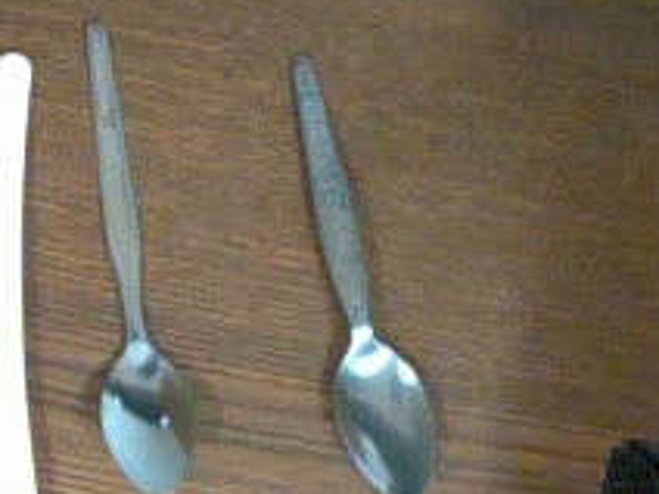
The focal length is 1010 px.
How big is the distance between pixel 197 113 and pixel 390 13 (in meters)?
0.071

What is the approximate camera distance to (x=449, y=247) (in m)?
0.325

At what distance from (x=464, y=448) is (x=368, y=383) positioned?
0.116ft

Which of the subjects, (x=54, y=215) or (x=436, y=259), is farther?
(x=436, y=259)

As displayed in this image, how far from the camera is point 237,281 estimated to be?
30.9cm

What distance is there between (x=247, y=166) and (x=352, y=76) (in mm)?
45

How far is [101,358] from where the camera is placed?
0.297 m

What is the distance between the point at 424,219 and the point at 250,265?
0.185 ft

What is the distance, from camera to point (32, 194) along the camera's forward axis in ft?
0.971

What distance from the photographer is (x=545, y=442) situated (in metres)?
0.327

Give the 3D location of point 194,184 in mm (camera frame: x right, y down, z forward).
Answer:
(-42, -19, 308)

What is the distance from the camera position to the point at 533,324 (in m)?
0.329

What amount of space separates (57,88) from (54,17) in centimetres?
2.3

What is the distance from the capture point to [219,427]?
30.3 cm

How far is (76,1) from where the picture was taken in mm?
304

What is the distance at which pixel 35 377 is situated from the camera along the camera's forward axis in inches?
11.47

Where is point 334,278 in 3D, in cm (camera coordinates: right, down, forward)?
(0.0, 0.9, 31.4)

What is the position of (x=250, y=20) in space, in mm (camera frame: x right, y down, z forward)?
(-25, -72, 317)

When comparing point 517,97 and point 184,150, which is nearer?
point 184,150
